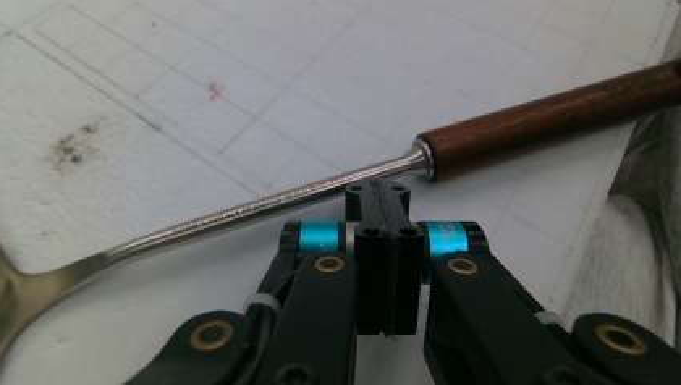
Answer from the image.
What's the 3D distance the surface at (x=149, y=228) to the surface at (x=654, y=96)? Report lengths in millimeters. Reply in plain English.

The distance of the surface at (x=149, y=228) from the surface at (x=654, y=96) is about 189 mm.

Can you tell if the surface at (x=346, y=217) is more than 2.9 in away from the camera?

Yes.

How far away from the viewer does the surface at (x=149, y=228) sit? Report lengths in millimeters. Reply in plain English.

The z-distance from the camera to the surface at (x=149, y=228) is 113 mm.

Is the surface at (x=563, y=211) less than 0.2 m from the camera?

Yes.

